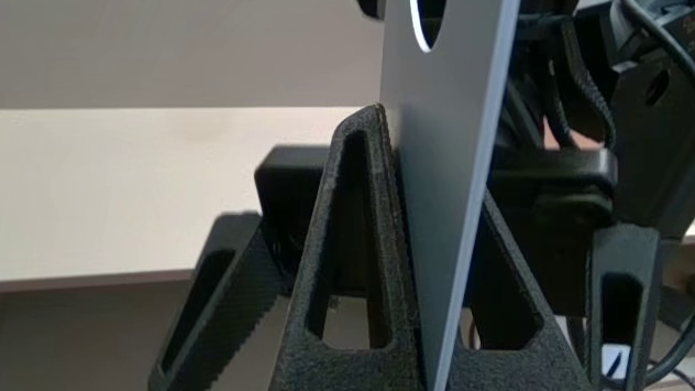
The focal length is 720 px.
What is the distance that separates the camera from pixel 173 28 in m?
1.221

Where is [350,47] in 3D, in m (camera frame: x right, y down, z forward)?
(0.002, -0.277, 1.332)

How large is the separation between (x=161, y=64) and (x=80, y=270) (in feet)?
1.573

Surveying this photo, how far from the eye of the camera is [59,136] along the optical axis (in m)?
1.154

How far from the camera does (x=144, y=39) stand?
3.995 feet

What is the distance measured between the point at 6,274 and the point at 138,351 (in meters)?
0.395

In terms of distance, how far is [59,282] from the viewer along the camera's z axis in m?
0.878

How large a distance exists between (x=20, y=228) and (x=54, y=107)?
1.188 ft

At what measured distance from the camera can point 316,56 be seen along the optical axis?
4.342ft

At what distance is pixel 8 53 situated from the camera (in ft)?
3.824

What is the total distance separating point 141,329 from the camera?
125.9 centimetres

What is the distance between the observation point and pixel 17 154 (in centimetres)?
109.0

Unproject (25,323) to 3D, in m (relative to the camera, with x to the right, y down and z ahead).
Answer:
(-0.557, 0.219, 1.226)

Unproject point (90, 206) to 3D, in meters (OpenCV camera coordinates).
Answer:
(-0.367, 0.015, 1.010)

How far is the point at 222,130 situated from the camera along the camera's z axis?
4.113 feet
